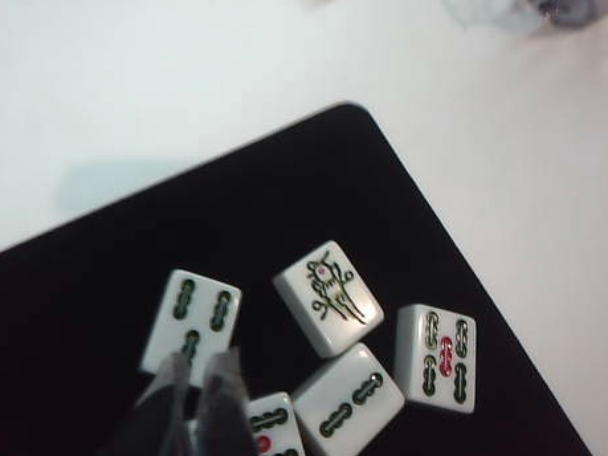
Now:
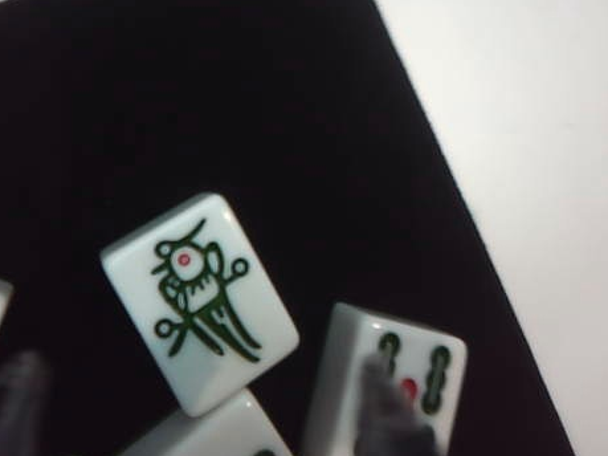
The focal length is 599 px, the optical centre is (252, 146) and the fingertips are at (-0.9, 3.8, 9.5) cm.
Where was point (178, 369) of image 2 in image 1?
[326, 327]
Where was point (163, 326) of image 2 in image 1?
[316, 304]
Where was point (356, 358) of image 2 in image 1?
[416, 326]
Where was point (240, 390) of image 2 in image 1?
[357, 342]
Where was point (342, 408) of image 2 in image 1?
[413, 354]
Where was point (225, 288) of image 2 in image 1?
[343, 286]
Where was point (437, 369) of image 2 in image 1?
[461, 332]
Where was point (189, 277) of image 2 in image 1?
[325, 280]
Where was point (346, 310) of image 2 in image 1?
[406, 308]
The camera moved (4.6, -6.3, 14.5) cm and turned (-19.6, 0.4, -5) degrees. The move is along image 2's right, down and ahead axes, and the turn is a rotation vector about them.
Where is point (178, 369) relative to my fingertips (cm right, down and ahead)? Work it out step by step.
Same point in image 1: (326, 327)
Lens distortion: small
Without the rotation = (326, 327) rotated by (19.6, -0.4, 5) degrees = (312, 122)
Shift in y = 122 − 369 = -247 px
Pixels from centre = 122 − 146 = -24 px
Depth = (focal length × move down − pixels from centre × move ahead) ÷ shift = (599 × (-6.3) − (-24) × 14.5) ÷ (-247) = (-3773.7 − (-348)) ÷ (-247) = -3425.7 ÷ (-247) = 13.9 cm
Right of the camera = (x − centre x) × depth ÷ focal length = (178 − 252) × 13.9 ÷ 599 = -1.7 cm
Down from the camera = (y − centre y) × depth ÷ focal length = (369 − 146) × 13.9 ÷ 599 = 5.2 cm
From the fingertips = (right, down, depth) − fingertips = (-1.7, 5.2, 13.9) − (-0.9, 3.8, 9.5) = (-0.8, 1.4, 4.4) cm
Between the fingers? no
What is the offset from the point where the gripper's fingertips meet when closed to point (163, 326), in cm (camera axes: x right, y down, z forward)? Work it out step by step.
Same point in image 1: (316, 304)
Lens distortion: small
Without the rotation = (316, 304) rotated by (19.6, -0.4, 5) degrees = (305, 100)
Shift in y = 100 − 326 = -226 px
Pixels from centre = 100 − 146 = -46 px
Depth = (focal length × move down − pixels from centre × move ahead) ÷ shift = (599 × (-6.3) − (-46) × 14.5) ÷ (-226) = (-3773.7 − (-667)) ÷ (-226) = -3106.7 ÷ (-226) = 13.7 cm
Right of the camera = (x − centre x) × depth ÷ focal length = (163 − 252) × 13.7 ÷ 599 = -2.0 cm
Down from the camera = (y − centre y) × depth ÷ focal length = (326 − 146) × 13.7 ÷ 599 = 4.1 cm
From the fingertips = (right, down, depth) − fingertips = (-2.0, 4.1, 13.7) − (-0.9, 3.8, 9.5) = (-1.1, 0.3, 4.2) cm
Between the fingers? no
